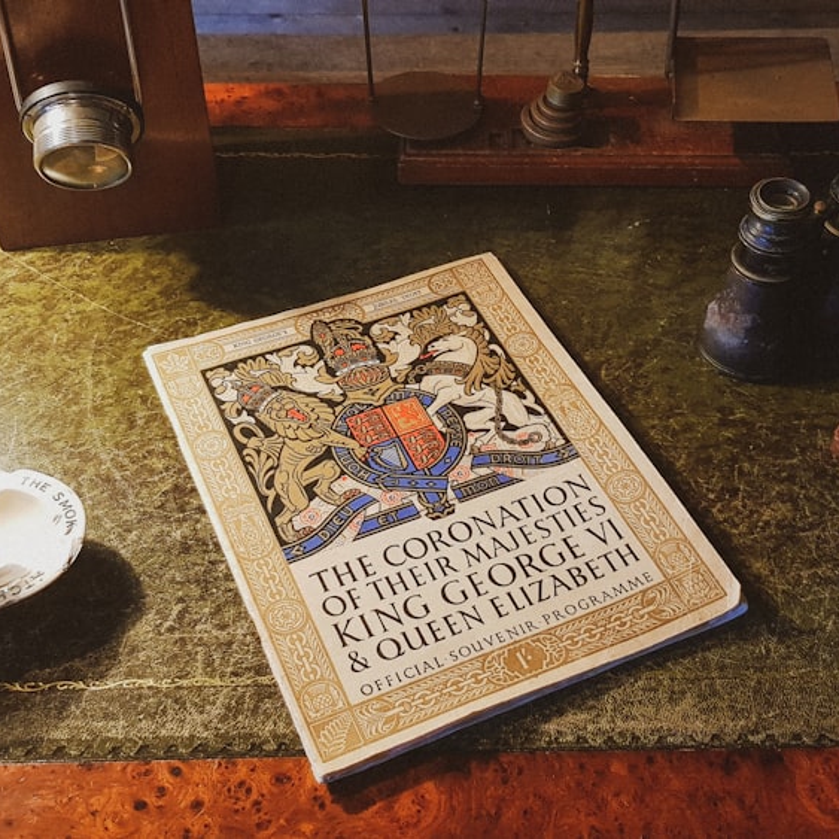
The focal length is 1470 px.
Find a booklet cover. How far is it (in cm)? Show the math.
Location: (431, 508)
Edge pixels: (149, 347), (654, 647)
Size in the image = √((654 − 149)² + (647 − 347)²) = 587 px
Actual size ≈ 26.7 cm
Depth = focal length × actual size / size in the image = 1470 × 26.7 / 587 = 66.9 cm
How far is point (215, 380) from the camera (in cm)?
71.8
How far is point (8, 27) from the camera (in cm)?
69.1
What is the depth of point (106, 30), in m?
0.709
